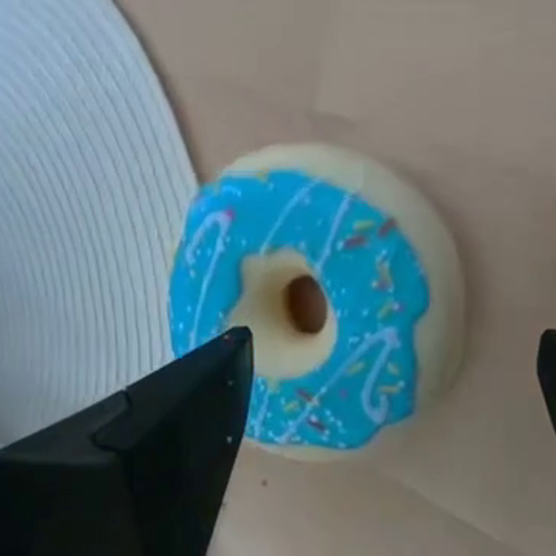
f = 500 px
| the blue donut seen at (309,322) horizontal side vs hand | left |
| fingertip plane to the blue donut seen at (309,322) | 2.7 centimeters |
